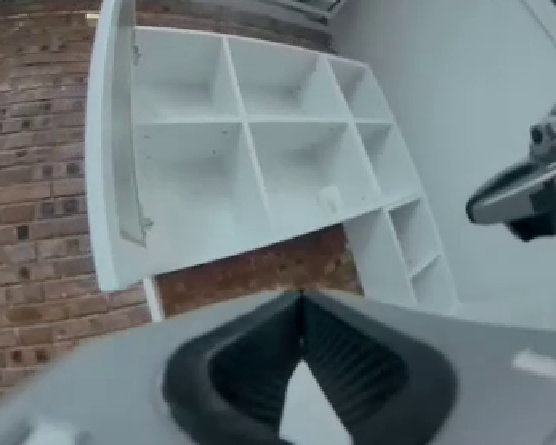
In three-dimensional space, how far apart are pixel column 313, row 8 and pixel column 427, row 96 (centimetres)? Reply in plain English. A straight line from pixel column 313, row 8 to pixel column 427, row 96 would be 86.9 cm long.
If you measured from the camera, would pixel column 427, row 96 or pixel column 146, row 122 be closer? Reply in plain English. Between pixel column 427, row 96 and pixel column 146, row 122, the one closer to the camera is pixel column 146, row 122.
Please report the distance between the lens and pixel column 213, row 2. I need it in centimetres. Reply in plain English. Relative to the camera, pixel column 213, row 2 sits at a depth of 96.0 cm.
